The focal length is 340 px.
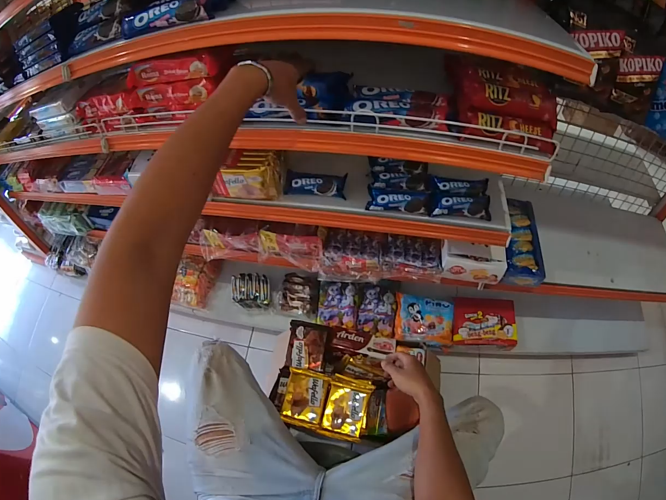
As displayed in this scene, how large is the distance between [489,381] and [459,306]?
0.309 m

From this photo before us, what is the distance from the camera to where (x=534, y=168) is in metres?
0.476

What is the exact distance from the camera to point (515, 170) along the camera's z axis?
0.491 metres

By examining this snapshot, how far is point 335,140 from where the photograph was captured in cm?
51.2

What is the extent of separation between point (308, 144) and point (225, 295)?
2.439 ft

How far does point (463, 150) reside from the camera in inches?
19.29

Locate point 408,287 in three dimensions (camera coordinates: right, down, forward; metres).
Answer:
(0.243, 0.122, 1.053)

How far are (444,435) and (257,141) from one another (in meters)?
0.572

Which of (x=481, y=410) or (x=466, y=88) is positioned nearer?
(x=466, y=88)

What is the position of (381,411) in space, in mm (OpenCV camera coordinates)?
(111, 384, 727)

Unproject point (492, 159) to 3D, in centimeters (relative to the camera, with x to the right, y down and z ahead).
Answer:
(25.9, -14.8, 48.7)

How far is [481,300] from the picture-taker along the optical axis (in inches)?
38.86

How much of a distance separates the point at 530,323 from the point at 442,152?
76.5cm

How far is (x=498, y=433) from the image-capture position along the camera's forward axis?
527mm

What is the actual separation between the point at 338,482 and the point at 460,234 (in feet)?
1.731

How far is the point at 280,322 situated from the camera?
1014 millimetres

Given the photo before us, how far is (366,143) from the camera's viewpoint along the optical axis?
51.1 cm

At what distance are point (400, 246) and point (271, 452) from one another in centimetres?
54.5

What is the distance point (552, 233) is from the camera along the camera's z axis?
2.852 feet
